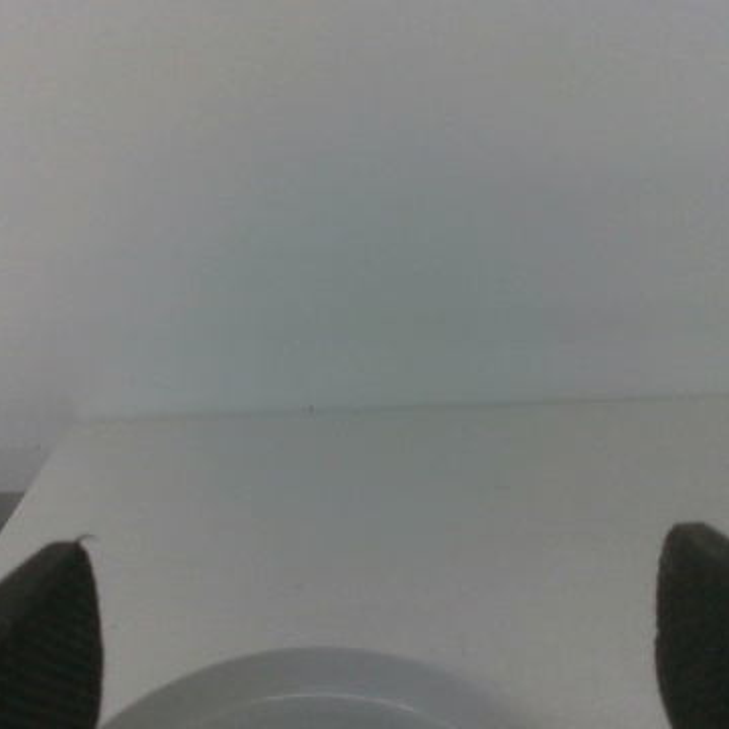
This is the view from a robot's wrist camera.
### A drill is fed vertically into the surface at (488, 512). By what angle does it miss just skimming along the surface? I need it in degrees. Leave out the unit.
90

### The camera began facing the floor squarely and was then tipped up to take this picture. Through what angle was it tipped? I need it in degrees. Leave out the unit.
68

